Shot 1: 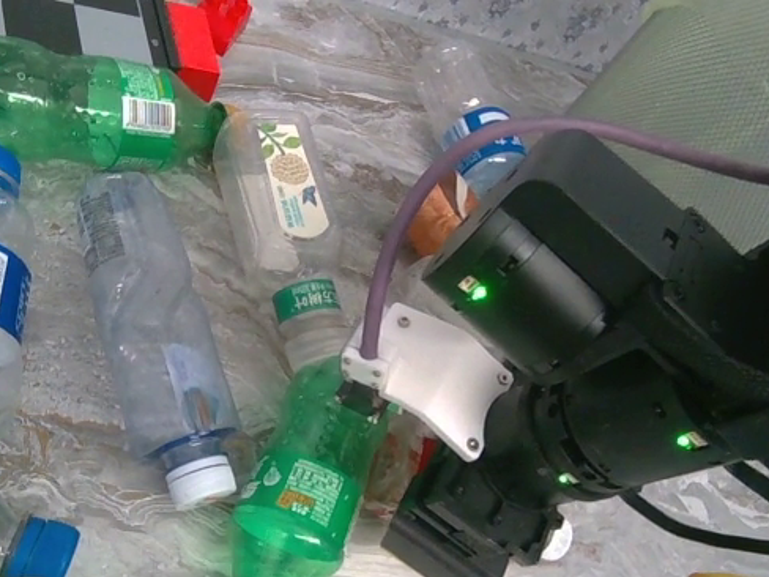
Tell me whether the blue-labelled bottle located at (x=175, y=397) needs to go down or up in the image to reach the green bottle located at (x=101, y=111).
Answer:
Up.
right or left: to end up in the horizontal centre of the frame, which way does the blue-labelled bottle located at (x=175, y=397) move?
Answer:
Right.
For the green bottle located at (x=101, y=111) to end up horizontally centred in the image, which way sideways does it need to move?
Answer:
Right.
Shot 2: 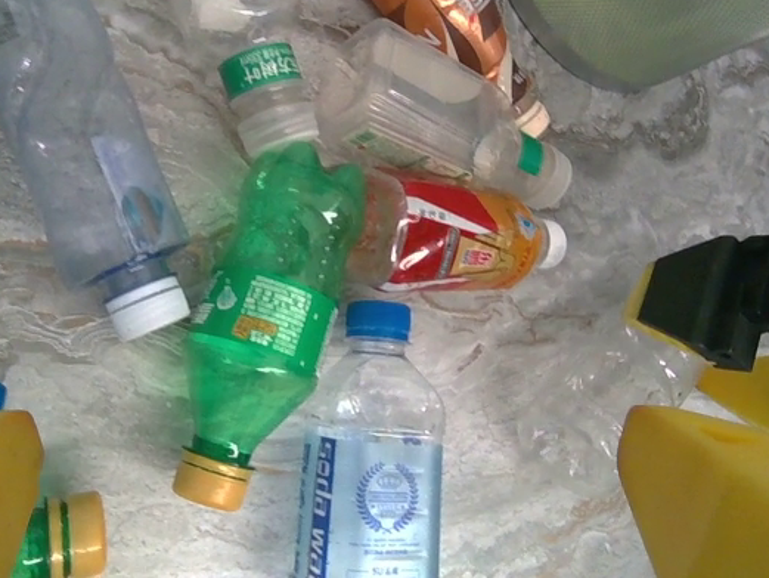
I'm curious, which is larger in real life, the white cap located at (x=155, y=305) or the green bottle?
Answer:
The green bottle.
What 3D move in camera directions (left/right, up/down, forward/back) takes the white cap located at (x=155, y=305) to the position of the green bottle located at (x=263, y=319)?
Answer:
Right by 0.04 meters; down by 0.01 meters; back by 0.00 meters.
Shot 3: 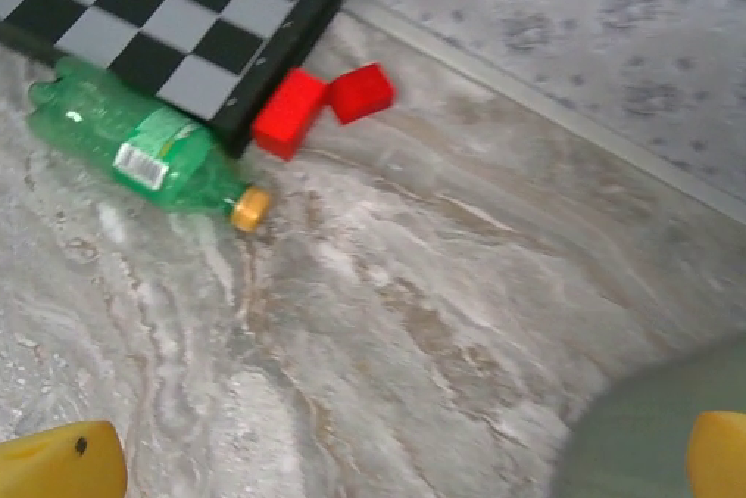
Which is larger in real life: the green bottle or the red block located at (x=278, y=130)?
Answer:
The green bottle.
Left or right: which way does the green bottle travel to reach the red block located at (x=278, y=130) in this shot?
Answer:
Right.
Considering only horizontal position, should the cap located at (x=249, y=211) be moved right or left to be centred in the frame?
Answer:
Right.
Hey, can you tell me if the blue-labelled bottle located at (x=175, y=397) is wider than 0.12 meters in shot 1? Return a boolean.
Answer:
False
